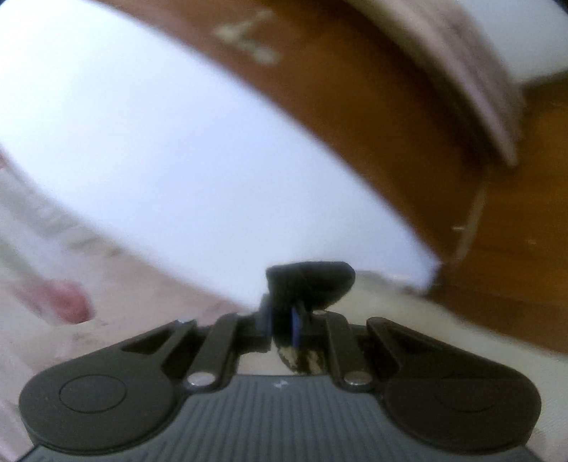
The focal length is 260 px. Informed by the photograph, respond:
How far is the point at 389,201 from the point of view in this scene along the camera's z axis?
0.690 metres

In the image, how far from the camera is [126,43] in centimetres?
45.1

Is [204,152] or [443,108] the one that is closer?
[204,152]

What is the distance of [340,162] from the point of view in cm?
65.0

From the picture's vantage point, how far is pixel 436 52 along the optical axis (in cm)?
56.7

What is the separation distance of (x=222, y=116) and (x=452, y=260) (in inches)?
31.89

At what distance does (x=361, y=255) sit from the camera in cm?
67.4

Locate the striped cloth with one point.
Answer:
[312, 284]

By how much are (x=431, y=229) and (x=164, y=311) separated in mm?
753

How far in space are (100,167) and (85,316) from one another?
0.321 m

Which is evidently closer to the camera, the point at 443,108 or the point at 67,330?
the point at 67,330

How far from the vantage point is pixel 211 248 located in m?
0.551

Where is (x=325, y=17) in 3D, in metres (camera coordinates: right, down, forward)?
(0.128, -0.648, 0.605)

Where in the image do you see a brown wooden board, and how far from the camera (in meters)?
[373, 105], 0.653 meters

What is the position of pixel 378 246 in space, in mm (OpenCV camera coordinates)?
(257, 43, 692)

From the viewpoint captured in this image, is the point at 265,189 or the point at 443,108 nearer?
the point at 265,189

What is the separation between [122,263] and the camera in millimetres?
472

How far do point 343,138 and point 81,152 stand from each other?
63.0 cm

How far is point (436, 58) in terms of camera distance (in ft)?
1.910
